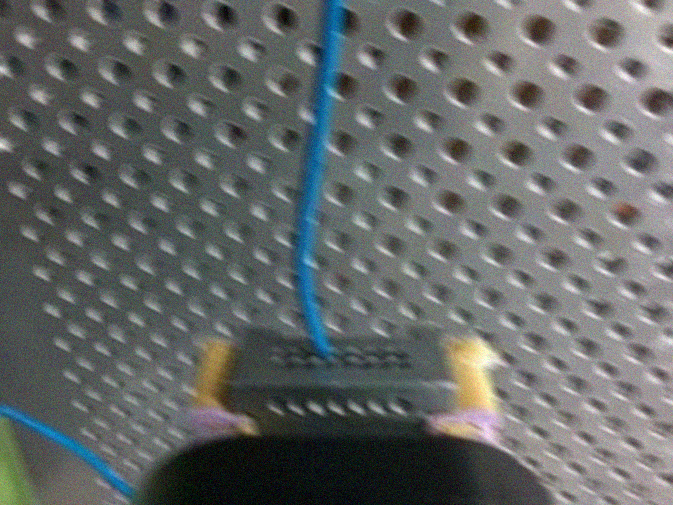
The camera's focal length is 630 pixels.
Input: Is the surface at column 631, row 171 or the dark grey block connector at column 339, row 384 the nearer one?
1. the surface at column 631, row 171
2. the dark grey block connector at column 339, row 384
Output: 2
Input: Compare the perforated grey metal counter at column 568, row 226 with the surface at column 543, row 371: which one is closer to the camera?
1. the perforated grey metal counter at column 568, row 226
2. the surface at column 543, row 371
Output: 1
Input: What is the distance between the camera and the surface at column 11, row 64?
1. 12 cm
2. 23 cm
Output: 2
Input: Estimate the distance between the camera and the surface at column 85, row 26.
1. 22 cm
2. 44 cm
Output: 1
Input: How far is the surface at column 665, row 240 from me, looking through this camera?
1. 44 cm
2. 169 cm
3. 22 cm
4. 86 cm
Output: 3
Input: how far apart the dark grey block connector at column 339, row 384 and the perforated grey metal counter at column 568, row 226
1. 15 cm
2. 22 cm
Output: 1
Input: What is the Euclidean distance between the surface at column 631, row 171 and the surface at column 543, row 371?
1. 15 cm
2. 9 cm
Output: 2
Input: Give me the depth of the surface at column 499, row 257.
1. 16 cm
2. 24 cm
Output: 2
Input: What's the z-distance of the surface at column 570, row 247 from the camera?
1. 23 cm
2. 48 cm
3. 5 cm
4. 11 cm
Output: 1
